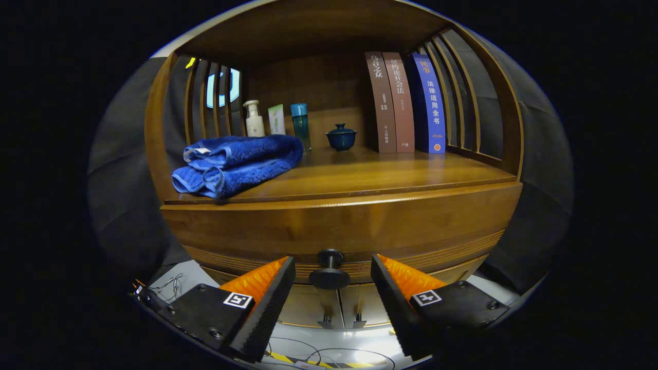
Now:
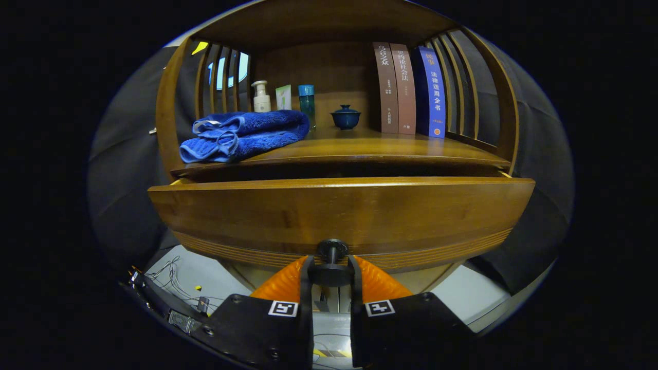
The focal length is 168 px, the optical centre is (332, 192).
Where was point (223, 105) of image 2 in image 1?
[215, 126]
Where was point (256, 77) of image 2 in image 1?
[248, 96]
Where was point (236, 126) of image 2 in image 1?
[224, 157]
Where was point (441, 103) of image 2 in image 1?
[440, 115]
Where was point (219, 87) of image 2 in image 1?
[210, 106]
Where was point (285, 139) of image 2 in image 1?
[276, 169]
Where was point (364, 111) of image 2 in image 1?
[360, 129]
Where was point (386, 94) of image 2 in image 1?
[382, 110]
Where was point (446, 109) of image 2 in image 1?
[446, 121]
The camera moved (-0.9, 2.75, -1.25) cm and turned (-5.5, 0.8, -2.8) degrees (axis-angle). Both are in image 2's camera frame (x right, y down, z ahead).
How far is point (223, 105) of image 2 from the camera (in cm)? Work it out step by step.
Same point in image 1: (215, 126)
Lens distortion: too large to triangulate
Depth ≈ 30.0 cm
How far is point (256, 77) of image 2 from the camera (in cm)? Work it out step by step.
Same point in image 1: (248, 96)
Lens distortion: too large to triangulate
Depth ≈ 39.4 cm
